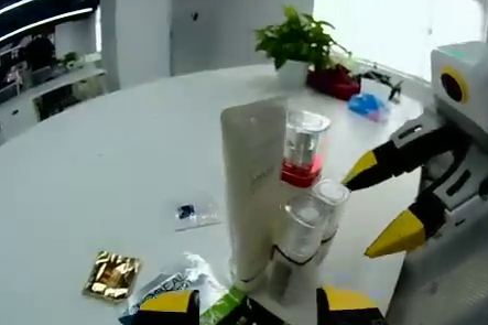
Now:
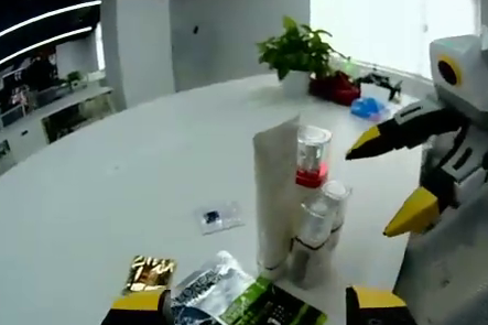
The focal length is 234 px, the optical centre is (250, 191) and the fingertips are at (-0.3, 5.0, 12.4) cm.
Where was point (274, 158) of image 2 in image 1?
[254, 143]
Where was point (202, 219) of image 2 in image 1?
[175, 214]
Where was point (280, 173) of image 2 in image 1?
[258, 165]
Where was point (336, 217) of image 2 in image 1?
[328, 226]
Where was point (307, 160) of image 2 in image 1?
[297, 152]
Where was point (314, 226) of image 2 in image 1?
[299, 236]
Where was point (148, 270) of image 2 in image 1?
[112, 268]
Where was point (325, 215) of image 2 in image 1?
[314, 224]
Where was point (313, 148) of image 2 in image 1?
[306, 136]
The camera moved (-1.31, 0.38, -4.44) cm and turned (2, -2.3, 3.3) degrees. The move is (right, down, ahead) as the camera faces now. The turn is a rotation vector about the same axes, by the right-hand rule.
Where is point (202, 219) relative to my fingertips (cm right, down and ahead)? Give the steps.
Match in image 1: (175, 214)
Lens distortion: too large to triangulate
Depth: about 35.5 cm
Right of the camera: about -7.4 cm
Down from the camera: about 4.4 cm
Offset = (right, down, depth) - fingertips = (-7.4, 4.4, 35.5) - (-0.3, 5.0, 12.4) = (-7.1, -0.6, 23.1) cm
Would closing now pinch that exact spot? no
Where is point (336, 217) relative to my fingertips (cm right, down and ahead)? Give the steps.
Match in image 1: (328, 226)
Lens distortion: small
Corrected for the turn = (328, 226) rotated by (-2, 2.3, -3.3) degrees = (341, 230)
Disparity in y = 230 - 217 = 13 px
Pixels from centre = 230 - 191 = 39 px
Depth = (focal length * move down - pixels from centre * move ahead) / disparity = (234 * 0.38 - 39 * (-4.44)) / 13 = (88.92 - (-173.16)) / 13 = 262.08 / 13 = 20.2 cm
Right of the camera: about 7.9 cm
Down from the camera: about 2.4 cm
Offset = (right, down, depth) - fingertips = (7.9, 2.4, 20.2) - (-0.3, 5.0, 12.4) = (8.2, -2.6, 7.8) cm
Would closing now pinch that exact spot? no
